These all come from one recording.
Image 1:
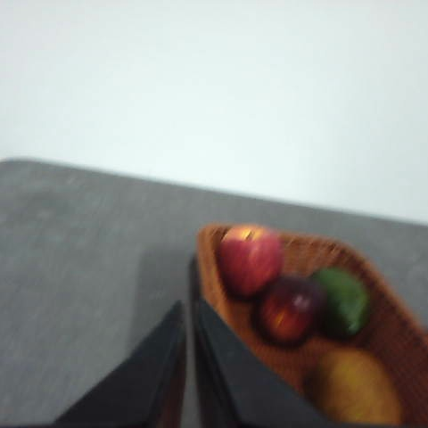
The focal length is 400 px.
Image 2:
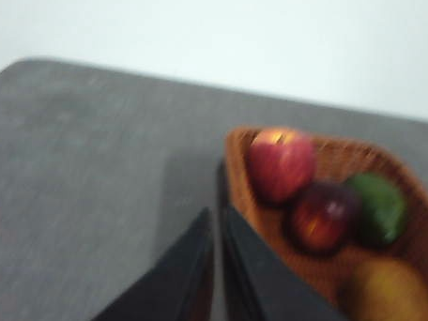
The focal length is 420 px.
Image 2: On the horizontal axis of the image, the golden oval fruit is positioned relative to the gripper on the right.
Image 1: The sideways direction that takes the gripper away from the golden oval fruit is left.
